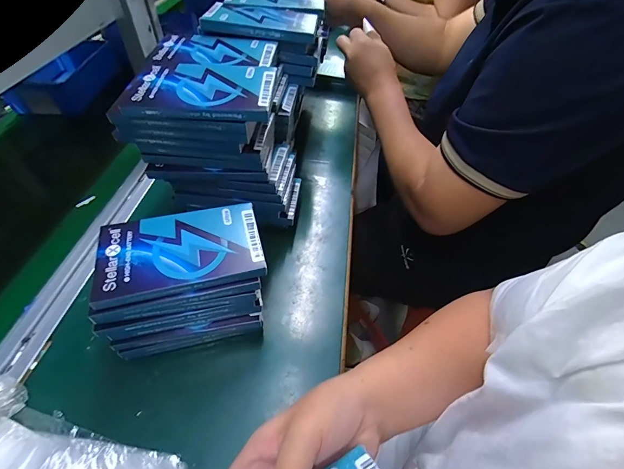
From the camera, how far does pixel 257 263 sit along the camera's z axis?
0.275 meters

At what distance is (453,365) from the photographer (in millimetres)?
263

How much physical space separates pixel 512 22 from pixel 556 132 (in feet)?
0.378

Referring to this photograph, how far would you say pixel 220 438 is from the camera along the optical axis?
0.280 metres

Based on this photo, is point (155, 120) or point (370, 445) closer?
point (370, 445)

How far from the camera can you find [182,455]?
27.1 cm

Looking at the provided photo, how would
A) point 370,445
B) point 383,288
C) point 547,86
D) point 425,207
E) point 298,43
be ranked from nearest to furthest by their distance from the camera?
point 370,445 → point 547,86 → point 298,43 → point 425,207 → point 383,288

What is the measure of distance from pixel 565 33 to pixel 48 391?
56.7 centimetres

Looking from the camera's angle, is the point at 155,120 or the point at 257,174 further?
the point at 257,174

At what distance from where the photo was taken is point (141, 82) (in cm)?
31.1

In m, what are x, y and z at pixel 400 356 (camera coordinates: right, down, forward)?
(0.073, 0.100, 0.269)

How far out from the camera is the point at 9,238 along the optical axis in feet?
2.103

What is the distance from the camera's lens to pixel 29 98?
1.877 feet

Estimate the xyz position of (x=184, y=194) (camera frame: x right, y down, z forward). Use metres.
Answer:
(-0.152, -0.048, 0.392)

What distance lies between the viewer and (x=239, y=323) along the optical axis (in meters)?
0.312

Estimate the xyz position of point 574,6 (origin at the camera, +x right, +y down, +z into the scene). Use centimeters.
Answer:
(22.1, -19.2, 27.4)

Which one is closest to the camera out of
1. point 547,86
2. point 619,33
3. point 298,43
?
point 619,33

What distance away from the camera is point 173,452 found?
27.2 centimetres

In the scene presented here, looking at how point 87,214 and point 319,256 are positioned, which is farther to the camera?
point 87,214

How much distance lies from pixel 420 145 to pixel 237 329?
0.343 meters

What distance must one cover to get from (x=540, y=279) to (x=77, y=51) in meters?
0.883

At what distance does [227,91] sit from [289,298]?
22.2 cm

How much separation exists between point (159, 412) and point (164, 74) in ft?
1.039
